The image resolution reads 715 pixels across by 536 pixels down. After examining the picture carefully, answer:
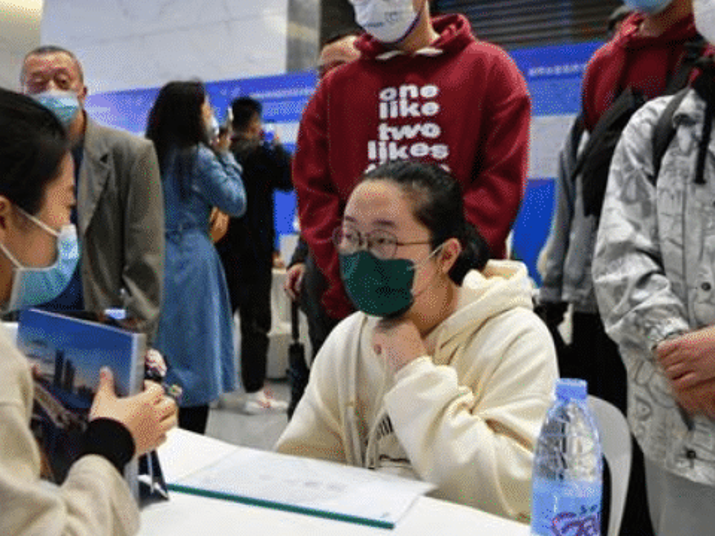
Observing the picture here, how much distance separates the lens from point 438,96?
2.29m

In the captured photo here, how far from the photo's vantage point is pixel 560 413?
1.25m

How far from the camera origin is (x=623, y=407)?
223 cm

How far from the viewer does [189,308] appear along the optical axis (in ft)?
10.8

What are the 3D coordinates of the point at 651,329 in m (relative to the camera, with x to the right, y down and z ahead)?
(0.53, 0.11, 1.65)

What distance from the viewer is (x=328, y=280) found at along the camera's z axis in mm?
2487

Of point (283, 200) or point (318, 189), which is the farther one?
point (283, 200)

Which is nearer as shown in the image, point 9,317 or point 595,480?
point 595,480

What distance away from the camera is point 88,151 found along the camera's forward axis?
104 inches

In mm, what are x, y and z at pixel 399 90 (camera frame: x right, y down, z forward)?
(109, -458, 2331)

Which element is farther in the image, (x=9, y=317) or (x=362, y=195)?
(x=9, y=317)

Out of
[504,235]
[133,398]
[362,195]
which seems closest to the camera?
[133,398]

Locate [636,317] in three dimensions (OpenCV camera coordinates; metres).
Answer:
(0.51, 0.09, 1.66)

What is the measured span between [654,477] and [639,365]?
0.78ft

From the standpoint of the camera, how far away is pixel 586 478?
1219mm

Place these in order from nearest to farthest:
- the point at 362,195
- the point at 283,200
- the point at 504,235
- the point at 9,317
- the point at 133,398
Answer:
the point at 133,398
the point at 362,195
the point at 504,235
the point at 9,317
the point at 283,200

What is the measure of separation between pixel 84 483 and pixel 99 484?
19 mm

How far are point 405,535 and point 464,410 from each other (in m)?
0.32

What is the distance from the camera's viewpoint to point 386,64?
2391 mm

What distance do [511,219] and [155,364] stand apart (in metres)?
1.06

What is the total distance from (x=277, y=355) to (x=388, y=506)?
14.5ft

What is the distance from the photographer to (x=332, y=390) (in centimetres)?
172

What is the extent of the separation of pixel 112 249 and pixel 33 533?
6.16 feet
